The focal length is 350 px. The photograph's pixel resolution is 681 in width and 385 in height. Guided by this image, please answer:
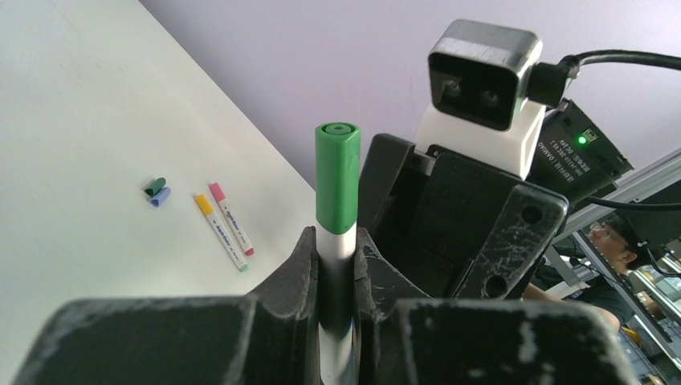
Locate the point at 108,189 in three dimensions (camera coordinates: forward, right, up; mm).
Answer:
(384, -263, 5)

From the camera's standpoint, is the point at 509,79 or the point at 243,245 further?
the point at 243,245

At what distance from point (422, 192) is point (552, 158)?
90mm

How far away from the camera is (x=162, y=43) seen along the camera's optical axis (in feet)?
2.17

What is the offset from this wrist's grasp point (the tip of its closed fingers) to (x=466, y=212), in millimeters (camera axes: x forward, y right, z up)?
(20, 63, 9)

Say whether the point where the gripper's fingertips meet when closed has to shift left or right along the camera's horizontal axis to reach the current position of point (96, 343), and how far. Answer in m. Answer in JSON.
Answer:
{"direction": "left", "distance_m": 0.022}

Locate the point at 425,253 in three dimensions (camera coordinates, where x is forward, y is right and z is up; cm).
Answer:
(18.1, 4.4, -3.2)

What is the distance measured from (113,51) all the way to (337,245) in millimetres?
608

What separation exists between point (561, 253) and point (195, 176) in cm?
91.2

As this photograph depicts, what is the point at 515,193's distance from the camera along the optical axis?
0.493 ft

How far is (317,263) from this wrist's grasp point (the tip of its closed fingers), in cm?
4.4

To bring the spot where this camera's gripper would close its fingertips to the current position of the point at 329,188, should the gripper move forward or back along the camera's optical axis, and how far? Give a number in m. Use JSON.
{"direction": "back", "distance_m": 0.051}

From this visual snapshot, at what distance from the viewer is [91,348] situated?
32 millimetres

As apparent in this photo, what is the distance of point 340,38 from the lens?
0.68 metres

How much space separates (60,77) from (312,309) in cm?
52.1

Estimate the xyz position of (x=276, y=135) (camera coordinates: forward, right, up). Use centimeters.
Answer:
(77.0, -14.7, 13.2)

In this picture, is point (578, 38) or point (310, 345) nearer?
point (310, 345)

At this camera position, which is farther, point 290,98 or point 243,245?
point 290,98

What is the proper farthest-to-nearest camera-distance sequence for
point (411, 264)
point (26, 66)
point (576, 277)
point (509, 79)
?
point (576, 277), point (26, 66), point (411, 264), point (509, 79)

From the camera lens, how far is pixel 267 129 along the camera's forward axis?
0.77m

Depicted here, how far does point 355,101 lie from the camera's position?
0.72 metres

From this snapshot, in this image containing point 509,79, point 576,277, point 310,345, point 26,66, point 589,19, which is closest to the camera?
point 310,345

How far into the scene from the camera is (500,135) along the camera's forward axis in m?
0.17

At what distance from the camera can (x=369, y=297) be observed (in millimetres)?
78

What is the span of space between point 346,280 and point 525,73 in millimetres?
113

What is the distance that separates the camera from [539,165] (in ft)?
0.69

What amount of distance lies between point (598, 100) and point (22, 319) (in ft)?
2.81
